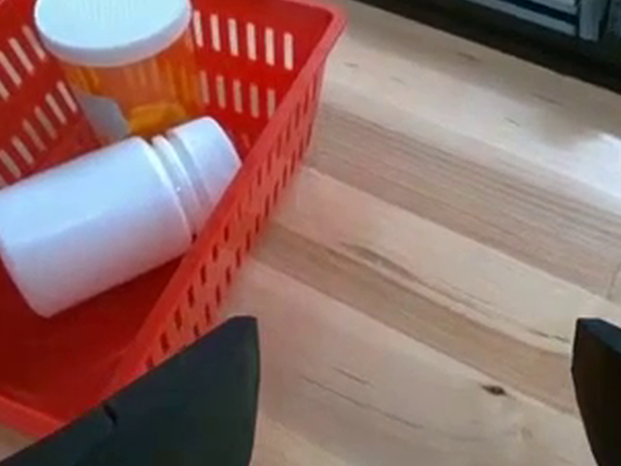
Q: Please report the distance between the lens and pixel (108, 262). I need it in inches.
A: 7.8 in.
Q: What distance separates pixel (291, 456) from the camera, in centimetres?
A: Estimated at 19.2 cm.
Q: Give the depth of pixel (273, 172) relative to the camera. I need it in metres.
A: Maybe 0.210 m.
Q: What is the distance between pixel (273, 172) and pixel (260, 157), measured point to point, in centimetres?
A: Approximately 2.6 cm.
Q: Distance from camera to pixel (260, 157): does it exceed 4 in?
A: yes
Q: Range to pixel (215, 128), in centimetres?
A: I'd estimate 21.2 cm.
